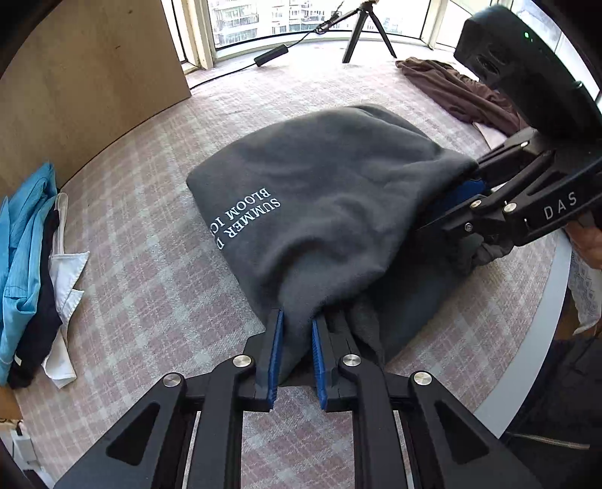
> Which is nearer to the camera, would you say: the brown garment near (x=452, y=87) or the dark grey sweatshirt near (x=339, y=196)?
I'd say the dark grey sweatshirt.
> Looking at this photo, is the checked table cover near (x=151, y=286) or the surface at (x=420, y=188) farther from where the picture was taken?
It's the checked table cover near (x=151, y=286).
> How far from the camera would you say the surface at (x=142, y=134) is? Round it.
It's about 27 cm away.
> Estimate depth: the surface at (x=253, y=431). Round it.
13 cm.
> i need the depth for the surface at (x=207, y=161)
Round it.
17 cm.
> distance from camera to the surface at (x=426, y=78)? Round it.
Looks like 30 cm.
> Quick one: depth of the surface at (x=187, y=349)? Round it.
Depth: 15 cm.
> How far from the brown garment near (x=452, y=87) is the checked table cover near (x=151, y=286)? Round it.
Roughly 55 cm.
